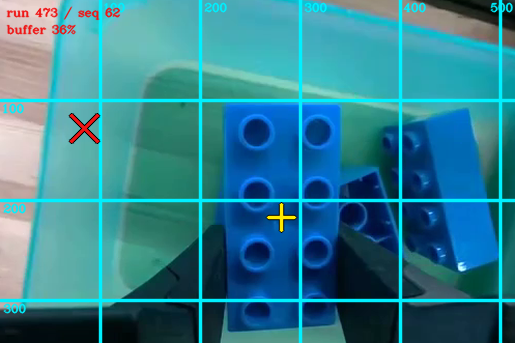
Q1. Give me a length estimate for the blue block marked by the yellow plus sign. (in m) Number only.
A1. 0.061

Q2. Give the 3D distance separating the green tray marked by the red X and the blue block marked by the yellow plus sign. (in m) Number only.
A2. 0.102

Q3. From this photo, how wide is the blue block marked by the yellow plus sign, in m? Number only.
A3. 0.031

